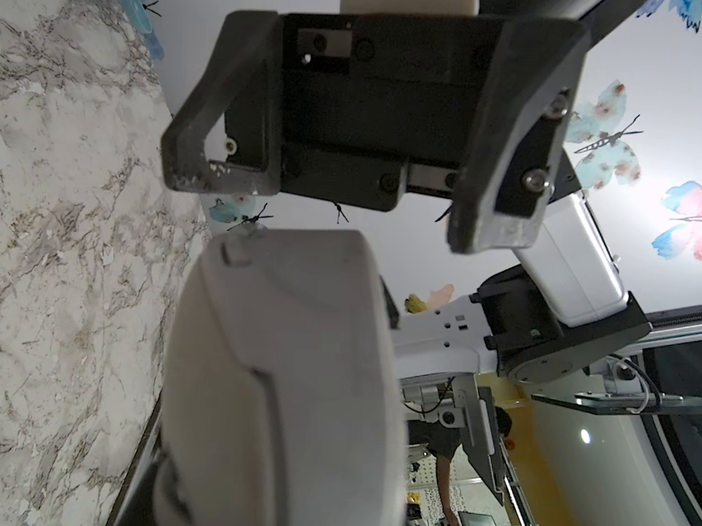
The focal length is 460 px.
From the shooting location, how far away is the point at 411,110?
0.538ft

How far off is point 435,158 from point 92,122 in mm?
404

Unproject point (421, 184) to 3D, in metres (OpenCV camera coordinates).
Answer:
(0.024, -0.027, 0.174)

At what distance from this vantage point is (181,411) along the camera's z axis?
0.064 meters

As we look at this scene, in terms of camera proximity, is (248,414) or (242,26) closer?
(248,414)

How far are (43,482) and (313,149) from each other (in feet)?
0.987

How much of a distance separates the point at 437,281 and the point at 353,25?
73.1cm

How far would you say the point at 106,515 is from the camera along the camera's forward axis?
0.082m

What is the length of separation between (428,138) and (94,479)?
0.365 meters

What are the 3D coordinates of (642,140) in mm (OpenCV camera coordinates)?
(411, -172, 761)

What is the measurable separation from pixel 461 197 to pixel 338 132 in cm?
5.0

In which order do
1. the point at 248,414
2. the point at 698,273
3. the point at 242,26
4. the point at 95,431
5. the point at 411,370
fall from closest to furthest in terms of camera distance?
1. the point at 248,414
2. the point at 242,26
3. the point at 95,431
4. the point at 411,370
5. the point at 698,273

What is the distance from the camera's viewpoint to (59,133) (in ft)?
1.217

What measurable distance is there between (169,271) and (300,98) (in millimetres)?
448

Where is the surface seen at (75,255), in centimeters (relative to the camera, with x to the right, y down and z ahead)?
(-24.3, -0.5, 37.1)

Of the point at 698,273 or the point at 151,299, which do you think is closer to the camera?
the point at 151,299

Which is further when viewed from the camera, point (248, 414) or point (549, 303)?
point (549, 303)

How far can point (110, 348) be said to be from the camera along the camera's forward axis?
407mm

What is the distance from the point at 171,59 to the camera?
2.188ft

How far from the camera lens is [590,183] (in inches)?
30.89

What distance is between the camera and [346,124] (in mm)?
171

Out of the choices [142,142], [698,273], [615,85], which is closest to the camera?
[142,142]

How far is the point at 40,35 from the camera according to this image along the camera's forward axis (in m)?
0.361
